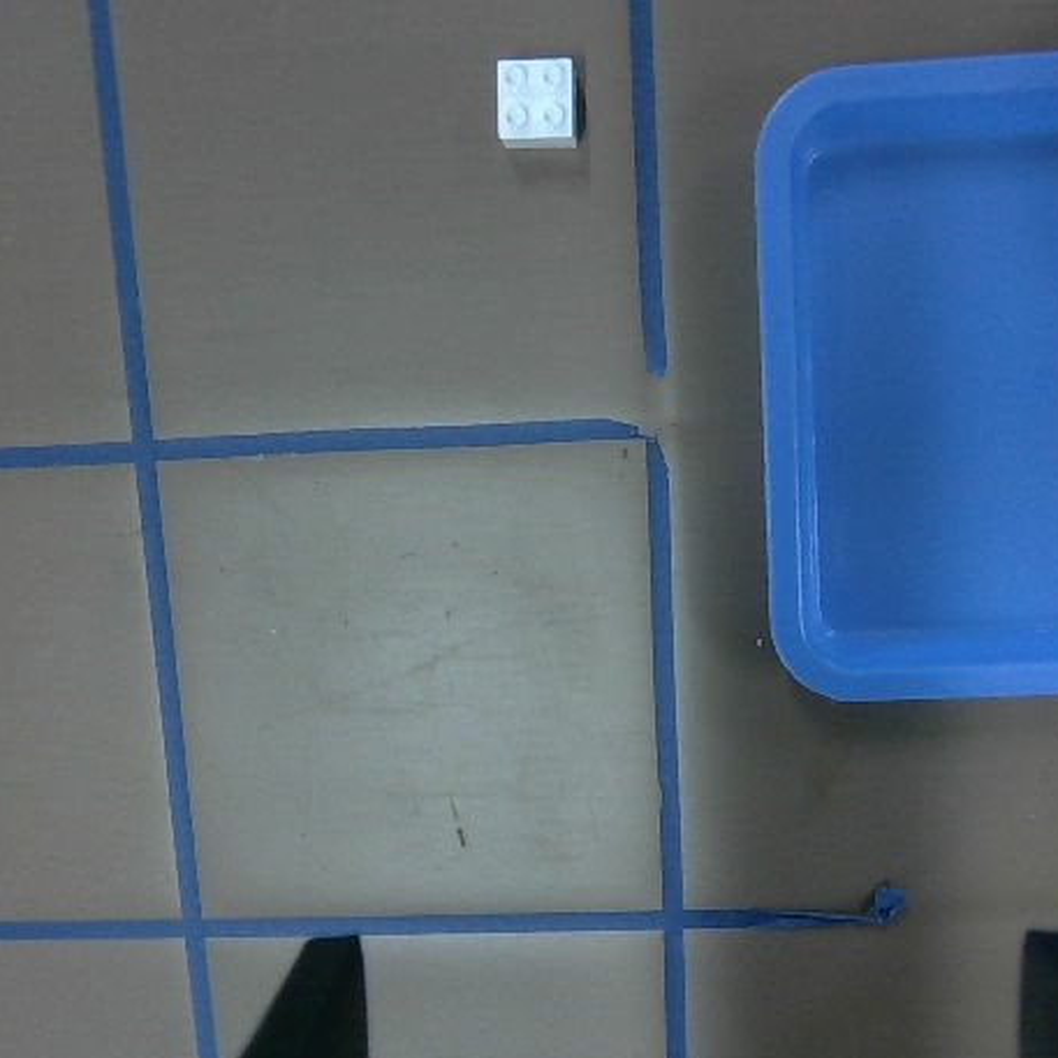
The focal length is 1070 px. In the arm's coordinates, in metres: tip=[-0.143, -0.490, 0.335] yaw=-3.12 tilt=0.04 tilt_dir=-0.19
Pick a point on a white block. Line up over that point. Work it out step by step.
White block: pixel (533, 91)
Spot straight below the gripper: (678, 605)
Offset right in the image: about -0.059 m
Offset up in the image: about 0.228 m
Image right, in the arm's axes = (cos(yaw), sin(yaw)) = (cos(-3.12), sin(-3.12)) = (-1.000, -0.022)
Image up, in the arm's axes = (-sin(yaw), cos(yaw)) = (0.022, -1.000)
Move = offset right * image right + offset up * image up = -0.059 * (-1.000, -0.022) + 0.228 * (0.022, -1.000) = (0.064, -0.227) m
Goal = tip + move = (-0.143, -0.490) + (0.064, -0.227) = (-0.079, -0.717) m
Distance to move = sqrt(0.064^2 + (-0.227)^2) = 0.236 m
Lined up to begin with (within 0.02 m)? 0.236 >= 0.02, so no
